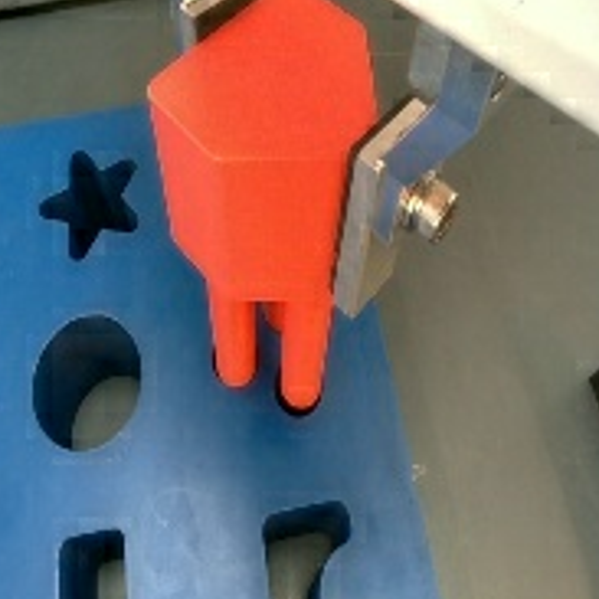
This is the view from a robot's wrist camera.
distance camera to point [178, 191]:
134mm.
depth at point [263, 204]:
124mm.
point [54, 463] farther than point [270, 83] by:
56mm.
